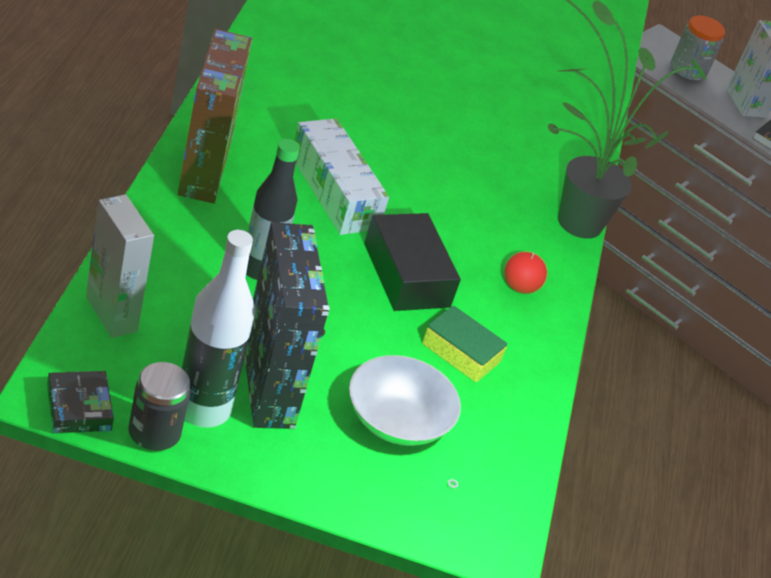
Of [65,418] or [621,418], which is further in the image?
[621,418]

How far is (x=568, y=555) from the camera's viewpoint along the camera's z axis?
2876mm

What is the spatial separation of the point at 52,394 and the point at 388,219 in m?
0.61

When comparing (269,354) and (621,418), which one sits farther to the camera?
(621,418)

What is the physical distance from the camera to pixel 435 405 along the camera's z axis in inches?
80.20

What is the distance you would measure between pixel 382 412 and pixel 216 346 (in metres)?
0.30

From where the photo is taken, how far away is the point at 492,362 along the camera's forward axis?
2117 millimetres

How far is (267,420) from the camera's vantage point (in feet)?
6.38

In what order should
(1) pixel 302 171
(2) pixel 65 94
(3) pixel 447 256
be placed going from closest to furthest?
(3) pixel 447 256 < (1) pixel 302 171 < (2) pixel 65 94

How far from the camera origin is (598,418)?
3176 millimetres

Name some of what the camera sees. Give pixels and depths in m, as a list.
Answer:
- sponge (464, 343): 2.108 m

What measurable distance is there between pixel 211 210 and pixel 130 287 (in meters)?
0.33

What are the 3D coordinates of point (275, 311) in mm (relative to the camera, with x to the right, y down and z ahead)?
(-138, 28, 1852)

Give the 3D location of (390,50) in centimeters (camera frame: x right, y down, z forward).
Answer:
(0.9, -43.7, 269.6)

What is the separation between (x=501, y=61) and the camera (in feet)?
9.05

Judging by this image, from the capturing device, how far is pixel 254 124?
2.44 meters

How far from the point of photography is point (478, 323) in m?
2.15

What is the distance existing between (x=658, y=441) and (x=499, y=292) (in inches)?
40.83
